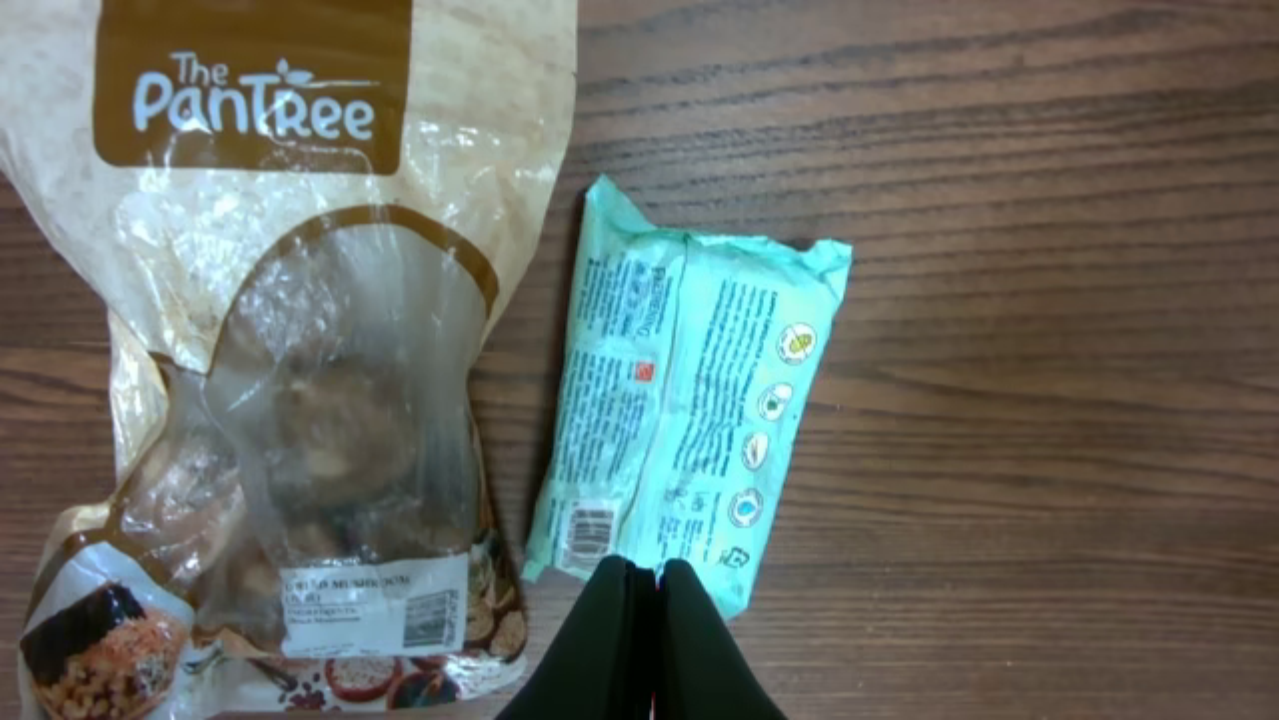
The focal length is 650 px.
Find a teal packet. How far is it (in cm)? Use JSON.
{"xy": [704, 309], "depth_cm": 18.4}
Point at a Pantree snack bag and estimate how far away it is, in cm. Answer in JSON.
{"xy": [282, 159], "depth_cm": 15.7}
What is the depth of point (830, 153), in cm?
20.5
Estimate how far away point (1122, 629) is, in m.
0.254
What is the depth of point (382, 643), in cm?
18.5
